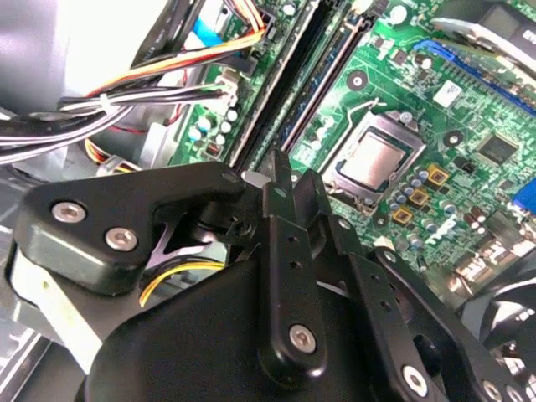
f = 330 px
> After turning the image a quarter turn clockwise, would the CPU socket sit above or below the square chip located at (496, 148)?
above
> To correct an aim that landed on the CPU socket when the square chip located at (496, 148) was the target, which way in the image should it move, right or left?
right
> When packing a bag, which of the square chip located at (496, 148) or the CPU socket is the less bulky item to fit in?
the square chip
